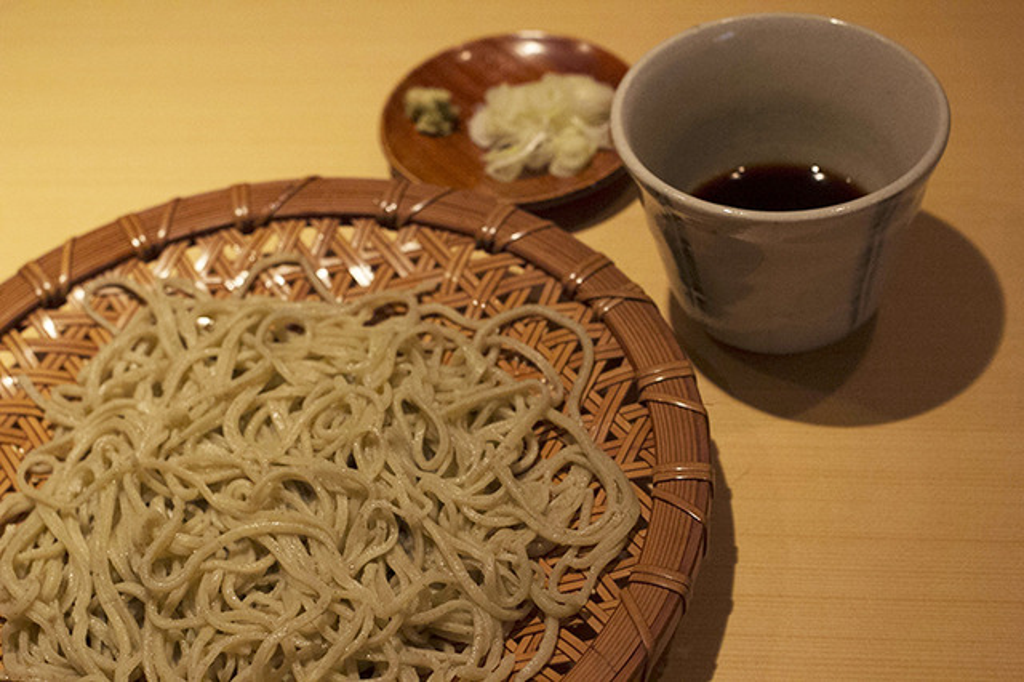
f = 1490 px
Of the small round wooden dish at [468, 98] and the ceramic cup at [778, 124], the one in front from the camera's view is the ceramic cup.
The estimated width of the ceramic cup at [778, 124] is 3 in.
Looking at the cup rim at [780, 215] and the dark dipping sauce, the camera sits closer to the cup rim.
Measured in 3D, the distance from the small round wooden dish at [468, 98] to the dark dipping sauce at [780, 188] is 5 in.
